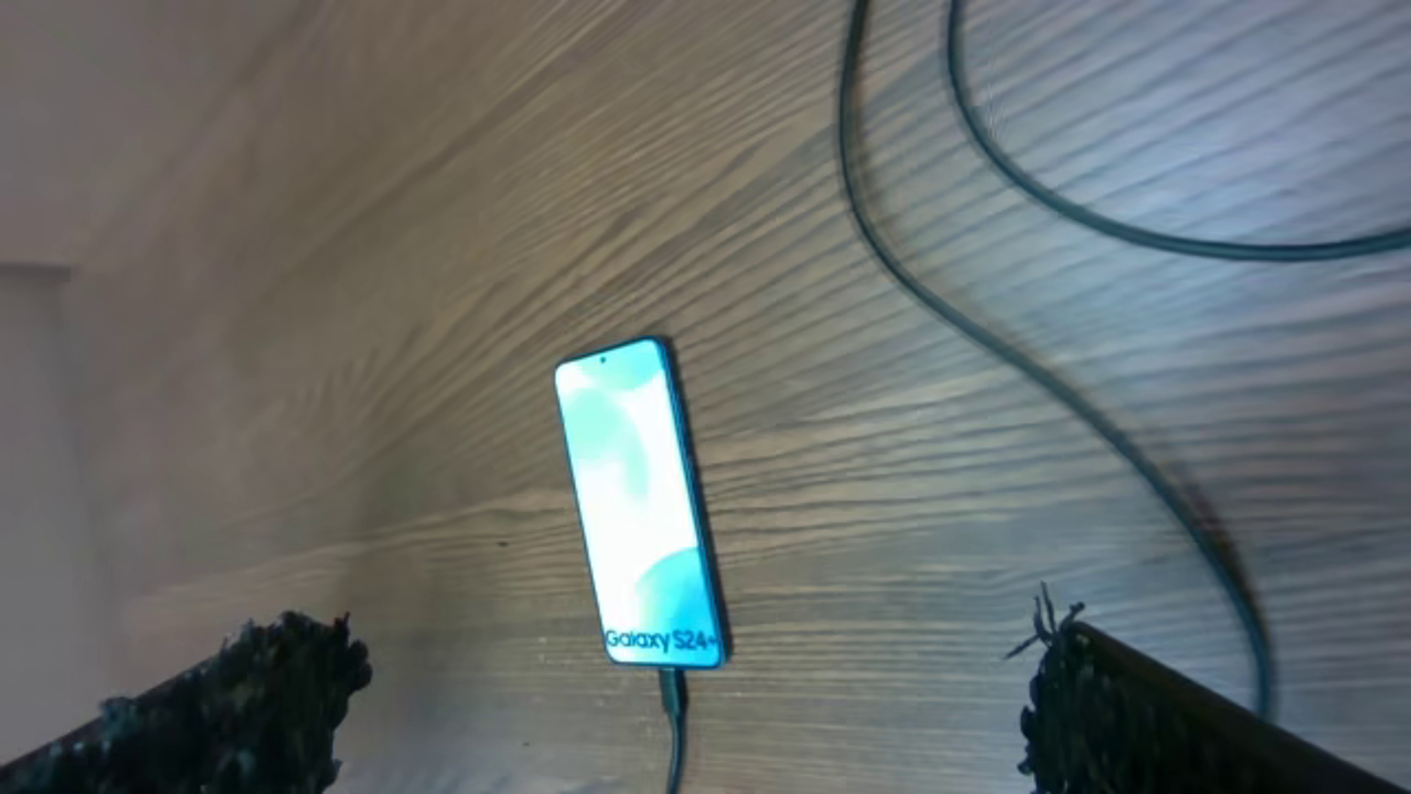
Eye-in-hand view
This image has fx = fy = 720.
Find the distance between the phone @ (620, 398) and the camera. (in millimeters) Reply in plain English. In camera coordinates, the phone @ (620, 398) has a depth of 353 mm.
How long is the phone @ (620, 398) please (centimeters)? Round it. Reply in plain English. In the real world, the longest dimension of the phone @ (620, 398) is about 16 cm.
